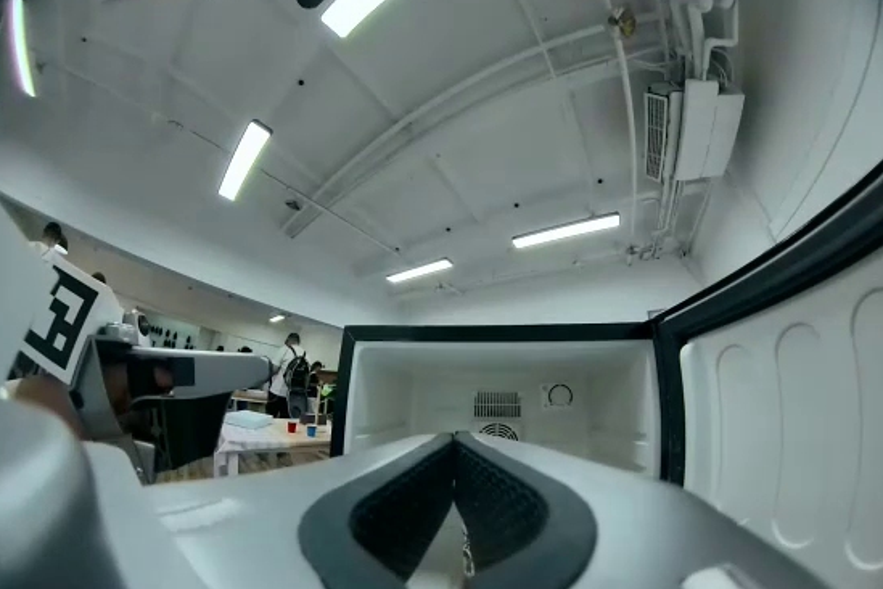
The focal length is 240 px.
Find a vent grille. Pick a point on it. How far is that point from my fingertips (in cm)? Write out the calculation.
Where the fingertips would meet: pixel (439, 424), depth ≈ 10.7 cm
Vent grille: pixel (491, 404), depth ≈ 44.2 cm
Ahead = object depth - fingertip depth = 44.2 - 10.7 = 33.5 cm
Right of the fingertips ≈ 7.6 cm
Down from the fingertips ≈ 12.7 cm
Total distance = √(ahead² + right² + down²) = √(33.5² + 7.6² + 12.7²) = 36.6 cm
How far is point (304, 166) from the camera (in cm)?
248.1
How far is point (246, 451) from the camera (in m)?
1.032
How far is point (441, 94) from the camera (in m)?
1.677
